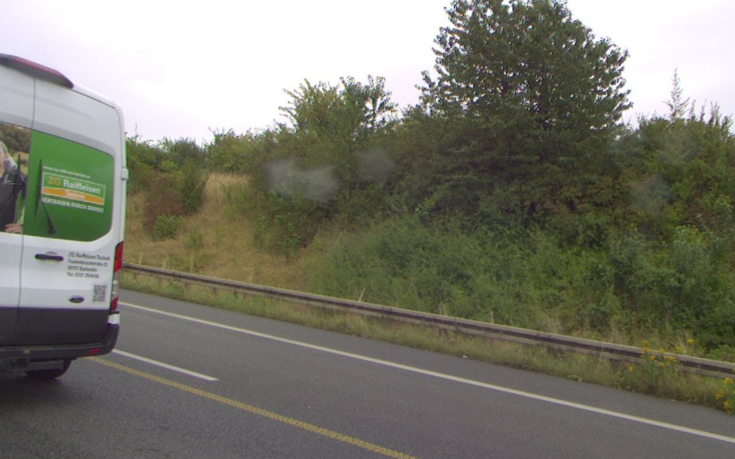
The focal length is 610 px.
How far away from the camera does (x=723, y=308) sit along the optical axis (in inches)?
561

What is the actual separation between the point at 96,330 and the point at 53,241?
0.80 m

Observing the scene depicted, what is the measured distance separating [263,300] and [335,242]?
4.76 m

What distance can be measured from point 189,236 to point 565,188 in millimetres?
16477

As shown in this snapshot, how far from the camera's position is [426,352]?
502 inches

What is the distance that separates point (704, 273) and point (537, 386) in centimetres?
748

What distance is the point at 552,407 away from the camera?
26.6 ft

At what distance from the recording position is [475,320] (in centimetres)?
1605

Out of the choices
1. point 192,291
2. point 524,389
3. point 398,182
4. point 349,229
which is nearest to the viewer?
point 524,389

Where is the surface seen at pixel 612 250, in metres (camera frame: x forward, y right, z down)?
(18.14, 7.50, 0.60)

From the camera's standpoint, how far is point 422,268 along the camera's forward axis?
19272 mm

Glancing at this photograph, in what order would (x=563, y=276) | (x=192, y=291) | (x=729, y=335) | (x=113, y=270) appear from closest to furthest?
(x=113, y=270) → (x=729, y=335) → (x=563, y=276) → (x=192, y=291)

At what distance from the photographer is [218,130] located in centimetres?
4558

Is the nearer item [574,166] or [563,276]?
[563,276]

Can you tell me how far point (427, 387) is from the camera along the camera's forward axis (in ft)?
28.2

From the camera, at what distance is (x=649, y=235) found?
1853 cm

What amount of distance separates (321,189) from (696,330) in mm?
17611

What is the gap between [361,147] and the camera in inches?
1022

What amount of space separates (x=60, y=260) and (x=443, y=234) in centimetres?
1680

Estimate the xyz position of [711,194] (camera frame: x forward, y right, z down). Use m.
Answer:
(18.13, 10.61, -1.06)

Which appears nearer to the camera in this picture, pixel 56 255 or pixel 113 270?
pixel 56 255

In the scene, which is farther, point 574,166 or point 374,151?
point 374,151

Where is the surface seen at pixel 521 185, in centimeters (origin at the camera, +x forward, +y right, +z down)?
(2064, 527, -146)
